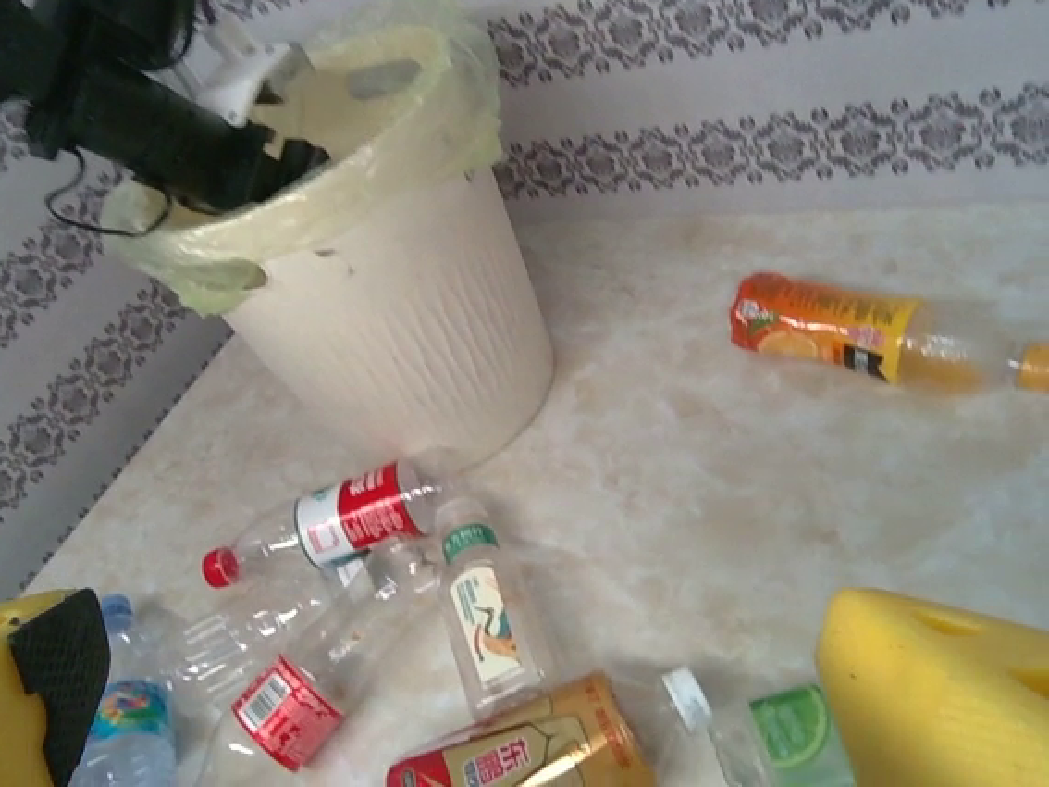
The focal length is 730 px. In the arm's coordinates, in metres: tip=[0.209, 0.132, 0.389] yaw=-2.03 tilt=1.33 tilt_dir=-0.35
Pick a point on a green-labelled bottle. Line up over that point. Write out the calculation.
Green-labelled bottle: pixel (781, 721)
Where the gripper would land: below the image
Error right in the image ≈ 0.038 m
Error up in the image ≈ 0.102 m
Image right, in the arm's axes = (cos(yaw), sin(yaw)) = (cos(-2.03), sin(-2.03)) = (-0.443, -0.896)
Image up, in the arm's axes = (-sin(yaw), cos(yaw)) = (0.896, -0.443)
Move = error right × image right + error up × image up = 0.038 × (-0.443, -0.896) + 0.102 × (0.896, -0.443) = (0.075, -0.079) m
Target = tip + move = (0.209, 0.132) + (0.075, -0.079) = (0.284, 0.053) m
Length of the move = √(0.075² + (-0.079)²) = 0.109 m
Lined up before the move (within 0.02 m)? 0.109 ≥ 0.02, so no
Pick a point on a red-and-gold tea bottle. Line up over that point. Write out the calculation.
Red-and-gold tea bottle: pixel (513, 756)
Where the gripper would land: below the image
Error right in the image ≈ -0.099 m
Error up in the image ≈ 0.104 m
Image right, in the arm's axes = (cos(yaw), sin(yaw)) = (cos(-2.03), sin(-2.03)) = (-0.443, -0.896)
Image up, in the arm's axes = (-sin(yaw), cos(yaw)) = (0.896, -0.443)
Move = error right × image right + error up × image up = -0.099 × (-0.443, -0.896) + 0.104 × (0.896, -0.443) = (0.137, 0.043) m
Target = tip + move = (0.209, 0.132) + (0.137, 0.043) = (0.346, 0.175) m
Length of the move = √(0.137² + 0.043²) = 0.144 m
Lined up before the move (within 0.02 m)? 0.144 ≥ 0.02, so no
